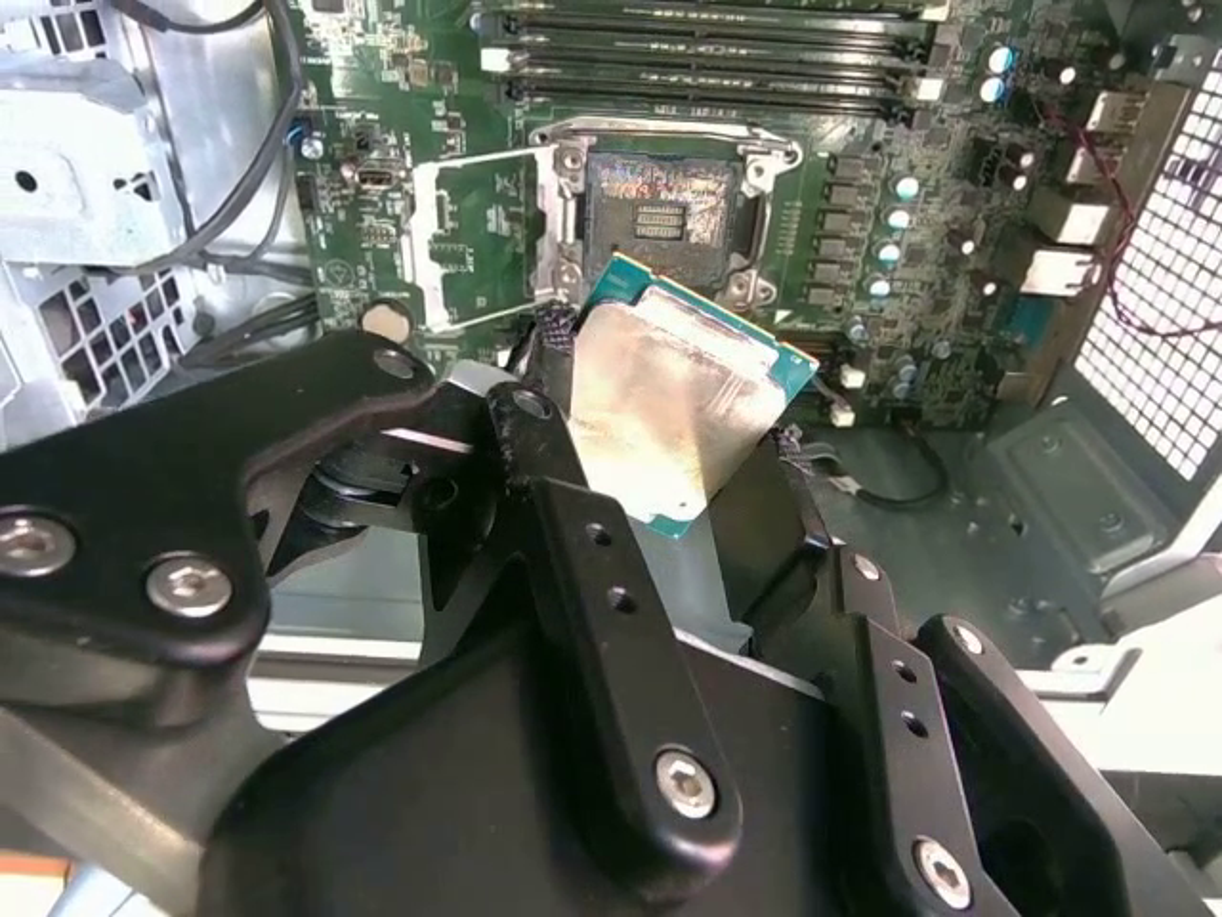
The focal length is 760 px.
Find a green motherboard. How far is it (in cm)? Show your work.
Position in the image: (833, 167)
Opposite edges: (306, 213), (1054, 213)
Span in pixels = 1054 - 306 = 748 px
Real span ≈ 28.8 cm
Distance from the camera = focal length * real span / span in pixels = 760 * 28.8 / 748 = 29.3 cm
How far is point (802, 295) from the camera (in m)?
0.315
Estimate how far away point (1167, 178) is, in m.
0.247
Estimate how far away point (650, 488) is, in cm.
15.0
